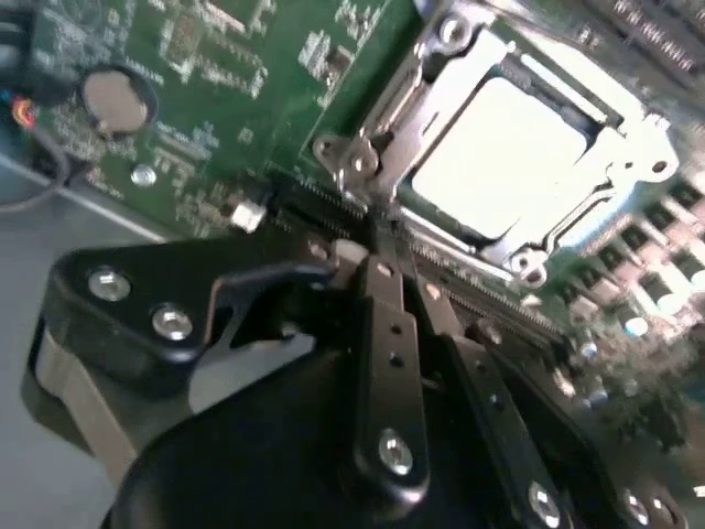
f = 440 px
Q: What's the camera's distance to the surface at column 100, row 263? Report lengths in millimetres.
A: 73 millimetres
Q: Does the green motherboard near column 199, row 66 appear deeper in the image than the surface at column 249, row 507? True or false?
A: true
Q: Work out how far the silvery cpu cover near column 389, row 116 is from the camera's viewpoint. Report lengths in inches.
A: 5.3 inches
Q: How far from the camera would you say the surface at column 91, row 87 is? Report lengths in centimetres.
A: 13.8 centimetres
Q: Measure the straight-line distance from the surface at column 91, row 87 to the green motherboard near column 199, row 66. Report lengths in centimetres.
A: 3.5 centimetres
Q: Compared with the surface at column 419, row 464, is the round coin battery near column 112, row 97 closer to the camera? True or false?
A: false
